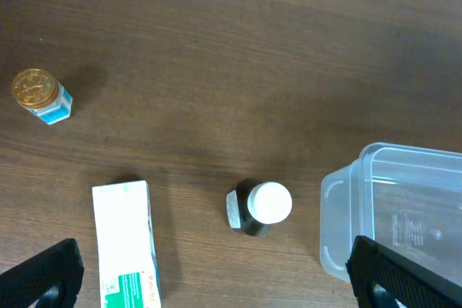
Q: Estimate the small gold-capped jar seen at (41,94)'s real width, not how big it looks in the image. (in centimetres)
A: 3.8
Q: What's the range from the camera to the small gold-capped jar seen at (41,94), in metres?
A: 0.262
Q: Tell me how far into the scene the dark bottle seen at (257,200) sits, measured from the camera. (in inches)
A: 7.9
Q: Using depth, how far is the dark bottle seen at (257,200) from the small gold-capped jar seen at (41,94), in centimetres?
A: 22.5
